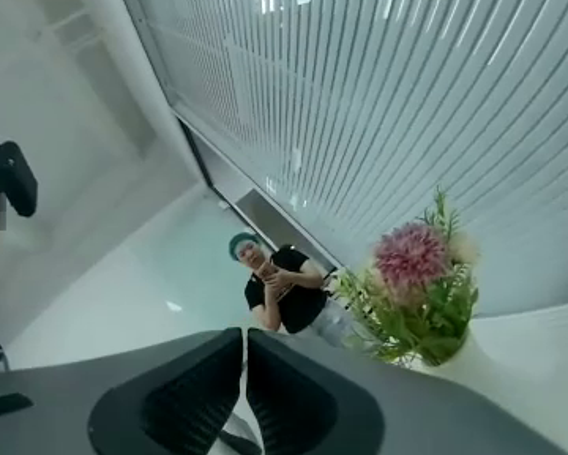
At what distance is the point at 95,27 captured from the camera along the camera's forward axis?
3.747ft

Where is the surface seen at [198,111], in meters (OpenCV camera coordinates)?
(-0.424, -0.587, 1.063)

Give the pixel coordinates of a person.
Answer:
[272, 283]

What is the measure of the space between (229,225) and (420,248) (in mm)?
1897

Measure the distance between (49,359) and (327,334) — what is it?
254.3 cm

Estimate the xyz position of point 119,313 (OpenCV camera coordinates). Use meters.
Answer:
(-1.379, 0.771, 1.697)

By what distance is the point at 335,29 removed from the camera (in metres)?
0.327

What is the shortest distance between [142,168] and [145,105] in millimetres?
778

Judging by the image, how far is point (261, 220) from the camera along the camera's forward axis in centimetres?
209.3

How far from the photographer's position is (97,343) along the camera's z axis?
1593 millimetres

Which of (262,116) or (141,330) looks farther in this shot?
(141,330)

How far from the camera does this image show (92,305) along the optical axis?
1706 millimetres

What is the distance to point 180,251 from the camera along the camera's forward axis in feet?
6.237

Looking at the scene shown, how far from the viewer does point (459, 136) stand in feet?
1.029

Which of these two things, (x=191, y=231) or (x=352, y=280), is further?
(x=191, y=231)

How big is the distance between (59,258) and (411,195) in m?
3.086

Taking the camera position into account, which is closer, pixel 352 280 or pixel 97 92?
pixel 352 280

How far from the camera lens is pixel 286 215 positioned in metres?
1.036
